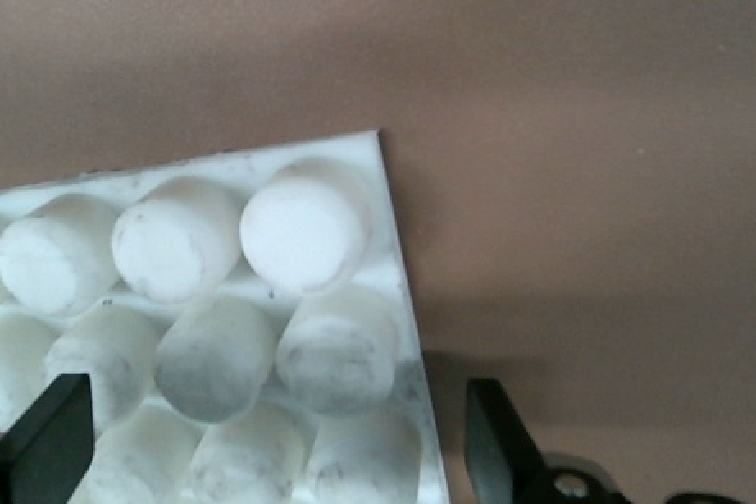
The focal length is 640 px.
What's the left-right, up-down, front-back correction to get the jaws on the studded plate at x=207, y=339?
18 millimeters left; 19 millimeters up; 11 millimeters back
